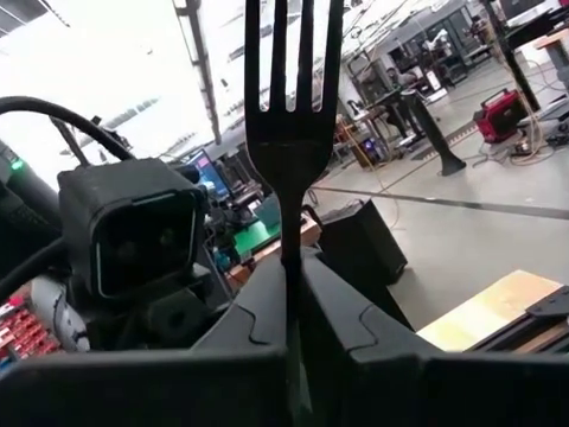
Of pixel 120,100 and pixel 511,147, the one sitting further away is pixel 120,100.
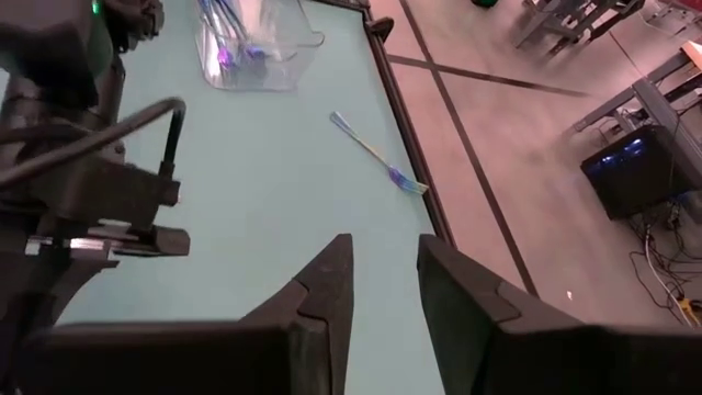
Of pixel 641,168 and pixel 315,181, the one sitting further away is pixel 641,168.
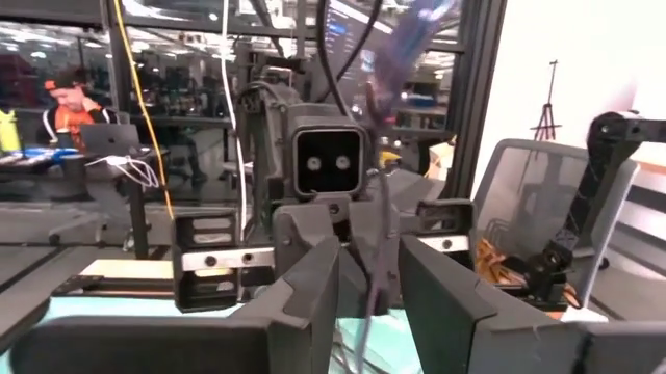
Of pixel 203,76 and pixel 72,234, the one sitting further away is pixel 203,76.
